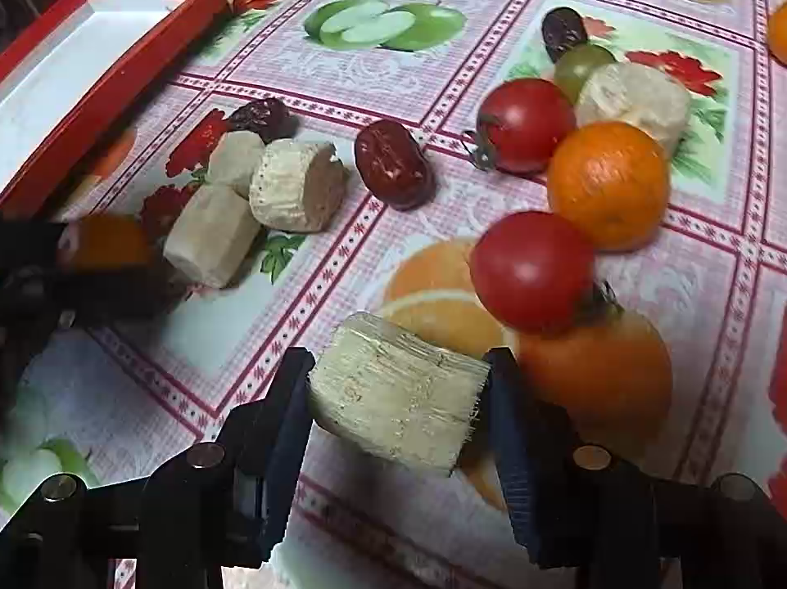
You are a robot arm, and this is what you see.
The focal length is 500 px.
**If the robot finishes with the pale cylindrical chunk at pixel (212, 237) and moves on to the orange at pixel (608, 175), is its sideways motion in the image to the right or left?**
right

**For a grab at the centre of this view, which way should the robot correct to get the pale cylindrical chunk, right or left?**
left

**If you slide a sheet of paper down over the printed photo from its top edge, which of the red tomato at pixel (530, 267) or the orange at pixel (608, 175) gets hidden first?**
the orange

